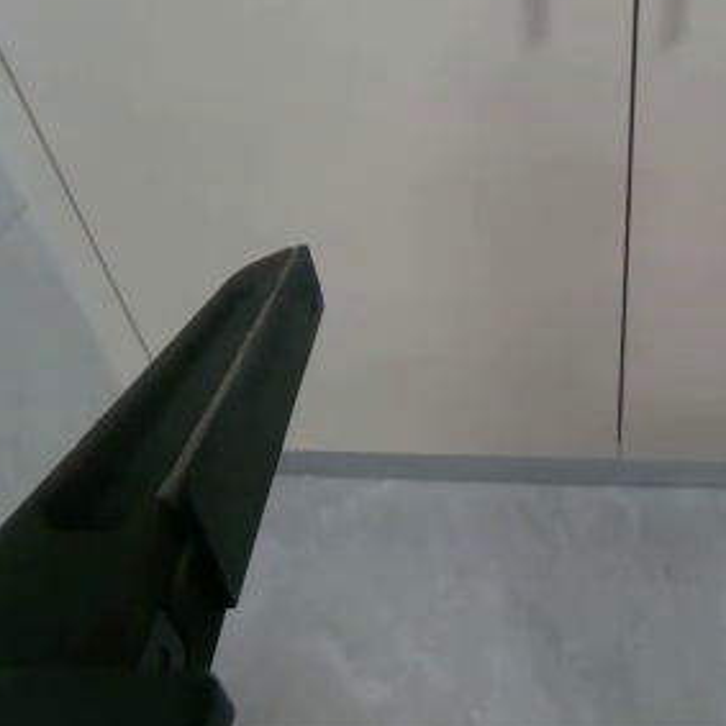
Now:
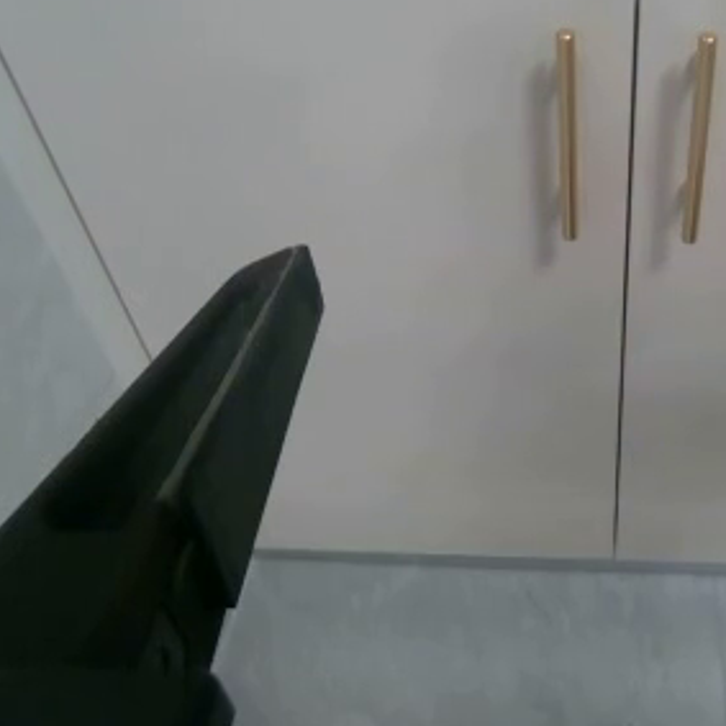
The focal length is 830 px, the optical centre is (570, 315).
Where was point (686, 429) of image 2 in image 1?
[705, 278]
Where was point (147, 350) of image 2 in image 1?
[64, 170]
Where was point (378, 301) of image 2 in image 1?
[336, 95]
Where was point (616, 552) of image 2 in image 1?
[622, 452]
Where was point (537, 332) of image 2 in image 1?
[528, 137]
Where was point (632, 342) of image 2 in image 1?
[642, 152]
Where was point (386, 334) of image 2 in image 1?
[346, 144]
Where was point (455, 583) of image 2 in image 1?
[437, 498]
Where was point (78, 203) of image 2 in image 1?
out of view
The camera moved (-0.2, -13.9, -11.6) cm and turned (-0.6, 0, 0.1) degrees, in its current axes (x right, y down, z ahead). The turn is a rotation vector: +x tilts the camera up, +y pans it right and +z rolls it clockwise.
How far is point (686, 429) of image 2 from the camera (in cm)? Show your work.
Match in image 1: (705, 278)
Lens distortion: small
With the camera's turn undone = (705, 278) rotated by (0.6, 0, -0.1) degrees = (705, 269)
Shift in y = 269 − 429 = -160 px
Pixels from centre = 269 − 315 = -46 px
Depth = (focal length × move down − pixels from centre × move ahead) / shift = (830 × (-13.9) − (-46) × (-11.6)) / (-160) = (-11537 − 533.6) / (-160) = -12070.6 / (-160) = 75.4 cm
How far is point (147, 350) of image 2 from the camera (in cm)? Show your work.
Match in image 1: (64, 170)
Lens distortion: too large to triangulate
Estimated depth ≈ 69.4 cm
